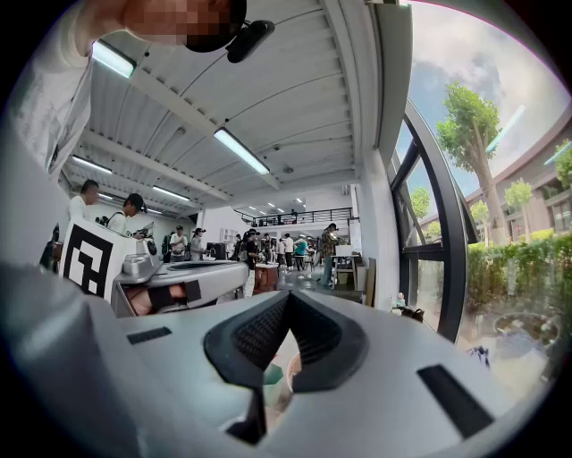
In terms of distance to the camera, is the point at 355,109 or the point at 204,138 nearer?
the point at 355,109

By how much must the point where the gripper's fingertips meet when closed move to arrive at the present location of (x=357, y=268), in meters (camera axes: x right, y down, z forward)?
(1.421, 0.861, 2.484)

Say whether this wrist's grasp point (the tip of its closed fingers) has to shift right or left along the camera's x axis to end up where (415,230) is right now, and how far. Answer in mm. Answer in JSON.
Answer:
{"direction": "right", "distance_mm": 1442}

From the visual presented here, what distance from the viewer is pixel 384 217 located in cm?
145.7

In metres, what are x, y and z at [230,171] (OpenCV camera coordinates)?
(-1.418, -1.288, 2.940)

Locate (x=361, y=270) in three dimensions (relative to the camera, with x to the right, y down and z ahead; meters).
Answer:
(1.482, 0.935, 2.517)

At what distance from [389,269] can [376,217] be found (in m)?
0.643

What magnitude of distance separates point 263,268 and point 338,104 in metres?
3.325

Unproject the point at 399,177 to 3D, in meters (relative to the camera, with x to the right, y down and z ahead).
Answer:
(1.221, -0.533, 1.217)

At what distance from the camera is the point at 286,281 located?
3.776 m

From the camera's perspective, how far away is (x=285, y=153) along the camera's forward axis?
7.750 ft

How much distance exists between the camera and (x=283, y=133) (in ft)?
6.197

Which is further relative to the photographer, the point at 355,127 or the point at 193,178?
the point at 193,178

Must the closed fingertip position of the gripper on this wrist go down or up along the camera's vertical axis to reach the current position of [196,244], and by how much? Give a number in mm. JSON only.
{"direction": "down", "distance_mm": 418}

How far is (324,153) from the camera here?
2.325 m

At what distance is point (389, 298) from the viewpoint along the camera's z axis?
1.248m

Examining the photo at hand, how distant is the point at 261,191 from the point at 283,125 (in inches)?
87.79

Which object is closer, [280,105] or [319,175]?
[280,105]

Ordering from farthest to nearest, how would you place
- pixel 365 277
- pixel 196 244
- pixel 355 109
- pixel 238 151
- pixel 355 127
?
pixel 196 244 > pixel 365 277 > pixel 238 151 > pixel 355 127 > pixel 355 109

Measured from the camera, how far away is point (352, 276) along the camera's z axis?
3234mm

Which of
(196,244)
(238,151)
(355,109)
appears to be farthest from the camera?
(196,244)

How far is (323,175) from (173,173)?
371.6 cm

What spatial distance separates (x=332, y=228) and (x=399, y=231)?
193.2cm

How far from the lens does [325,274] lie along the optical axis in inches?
118.19

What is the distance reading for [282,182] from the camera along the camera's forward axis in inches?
136.71

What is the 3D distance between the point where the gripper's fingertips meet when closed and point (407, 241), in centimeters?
177.9

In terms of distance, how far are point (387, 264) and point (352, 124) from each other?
6.176 ft
